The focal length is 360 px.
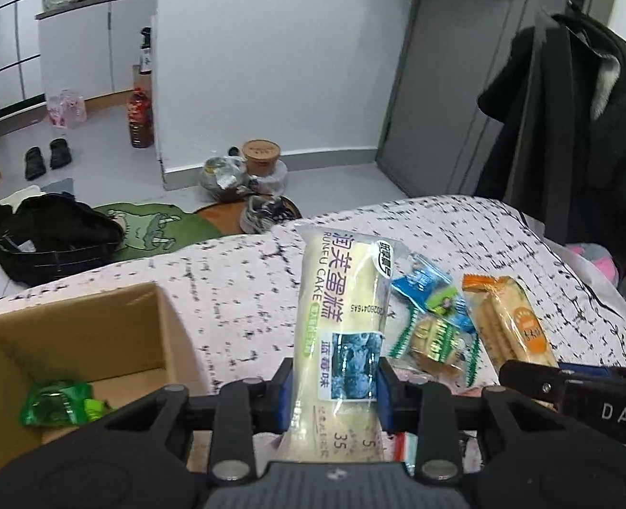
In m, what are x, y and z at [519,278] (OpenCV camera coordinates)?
(0.256, 0.026, 0.389)

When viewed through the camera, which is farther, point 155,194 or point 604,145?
point 155,194

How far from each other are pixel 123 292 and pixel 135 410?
0.16 meters

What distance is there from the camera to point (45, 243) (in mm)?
730

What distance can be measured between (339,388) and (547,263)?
39.9cm

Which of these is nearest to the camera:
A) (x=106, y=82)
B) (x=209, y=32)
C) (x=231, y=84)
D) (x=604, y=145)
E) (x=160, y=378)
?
(x=160, y=378)

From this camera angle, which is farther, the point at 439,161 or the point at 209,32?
the point at 439,161

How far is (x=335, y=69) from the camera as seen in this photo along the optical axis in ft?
4.04

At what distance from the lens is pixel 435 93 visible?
1.17 m

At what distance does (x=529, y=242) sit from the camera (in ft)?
1.38

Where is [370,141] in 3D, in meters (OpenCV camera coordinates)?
(0.249, -0.510, 1.526)

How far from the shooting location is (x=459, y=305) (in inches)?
12.74

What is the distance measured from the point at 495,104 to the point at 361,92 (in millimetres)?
805

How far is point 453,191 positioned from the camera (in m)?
1.20

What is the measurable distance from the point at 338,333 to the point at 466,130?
45.74 inches

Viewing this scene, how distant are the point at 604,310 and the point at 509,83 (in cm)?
47.8

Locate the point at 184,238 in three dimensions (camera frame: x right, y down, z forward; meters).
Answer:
(-0.404, -0.055, 1.071)

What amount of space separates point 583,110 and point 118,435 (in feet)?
2.04

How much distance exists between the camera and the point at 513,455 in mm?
54

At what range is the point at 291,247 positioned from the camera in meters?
0.39

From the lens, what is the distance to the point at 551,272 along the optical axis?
1.258 ft

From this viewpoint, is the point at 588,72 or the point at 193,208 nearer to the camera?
the point at 588,72

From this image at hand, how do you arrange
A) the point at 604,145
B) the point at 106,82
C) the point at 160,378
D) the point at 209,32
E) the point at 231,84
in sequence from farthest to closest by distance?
the point at 106,82 → the point at 231,84 → the point at 209,32 → the point at 604,145 → the point at 160,378
